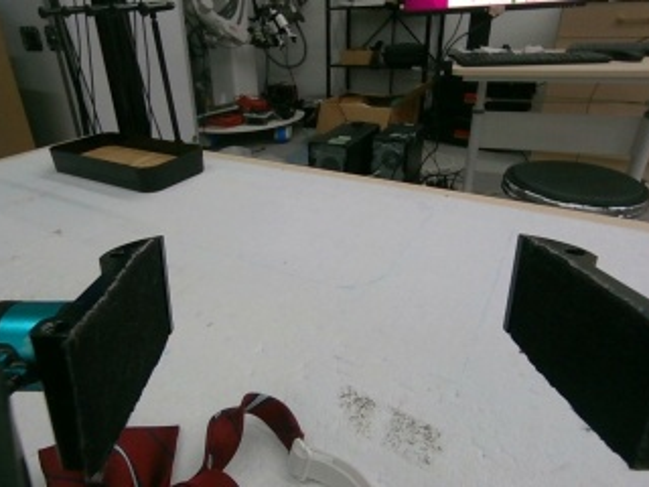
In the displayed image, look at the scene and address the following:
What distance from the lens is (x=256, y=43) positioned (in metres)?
3.14

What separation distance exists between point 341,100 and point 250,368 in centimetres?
292.3

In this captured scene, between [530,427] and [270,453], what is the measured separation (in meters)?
0.12

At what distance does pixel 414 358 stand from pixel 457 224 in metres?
0.18

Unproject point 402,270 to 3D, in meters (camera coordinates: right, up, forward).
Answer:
(0.057, -0.020, 0.333)

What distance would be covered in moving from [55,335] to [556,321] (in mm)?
89

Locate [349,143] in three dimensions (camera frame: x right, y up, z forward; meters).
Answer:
(0.096, 0.396, 1.753)

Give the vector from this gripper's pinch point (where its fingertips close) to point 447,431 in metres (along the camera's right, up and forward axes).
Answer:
(0.056, -0.081, 0.096)

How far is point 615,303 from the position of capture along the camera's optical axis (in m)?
0.07

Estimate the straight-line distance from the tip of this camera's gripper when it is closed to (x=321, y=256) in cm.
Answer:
23.9

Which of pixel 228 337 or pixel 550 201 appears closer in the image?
pixel 228 337

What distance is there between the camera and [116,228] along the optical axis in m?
0.40

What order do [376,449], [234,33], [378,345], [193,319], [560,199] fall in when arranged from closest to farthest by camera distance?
[376,449], [378,345], [193,319], [560,199], [234,33]

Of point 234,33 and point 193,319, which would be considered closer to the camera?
point 193,319

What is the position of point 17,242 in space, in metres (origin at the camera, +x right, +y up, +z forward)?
(-0.280, 0.001, 0.379)

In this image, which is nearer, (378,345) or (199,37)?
(378,345)

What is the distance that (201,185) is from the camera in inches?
19.60

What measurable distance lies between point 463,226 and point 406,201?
7.0 centimetres

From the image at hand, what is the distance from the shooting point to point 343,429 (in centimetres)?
20.8

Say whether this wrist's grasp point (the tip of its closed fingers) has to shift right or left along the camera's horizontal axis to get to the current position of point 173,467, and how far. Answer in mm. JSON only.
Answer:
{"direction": "left", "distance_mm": 67}

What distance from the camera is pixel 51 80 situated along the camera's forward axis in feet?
6.56

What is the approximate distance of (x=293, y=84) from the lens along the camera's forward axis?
11.824 ft

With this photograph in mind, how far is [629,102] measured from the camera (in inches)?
81.55

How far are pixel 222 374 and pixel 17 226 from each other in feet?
1.02

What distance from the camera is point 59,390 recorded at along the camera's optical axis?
0.06 meters

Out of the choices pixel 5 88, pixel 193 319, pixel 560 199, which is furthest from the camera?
pixel 5 88

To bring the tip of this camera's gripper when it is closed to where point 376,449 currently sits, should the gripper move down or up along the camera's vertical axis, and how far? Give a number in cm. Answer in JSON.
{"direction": "down", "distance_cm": 8.6}
